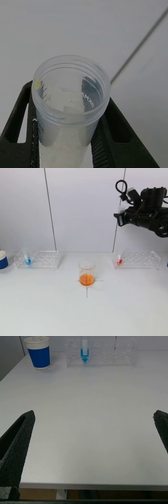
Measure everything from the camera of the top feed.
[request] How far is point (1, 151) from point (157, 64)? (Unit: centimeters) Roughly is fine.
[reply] 20 centimeters
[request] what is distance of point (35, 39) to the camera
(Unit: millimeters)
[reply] 250 millimeters
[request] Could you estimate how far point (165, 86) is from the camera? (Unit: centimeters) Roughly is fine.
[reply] 25 centimeters
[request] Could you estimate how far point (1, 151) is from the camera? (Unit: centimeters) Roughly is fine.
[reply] 10 centimeters
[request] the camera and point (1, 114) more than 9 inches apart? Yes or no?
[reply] yes
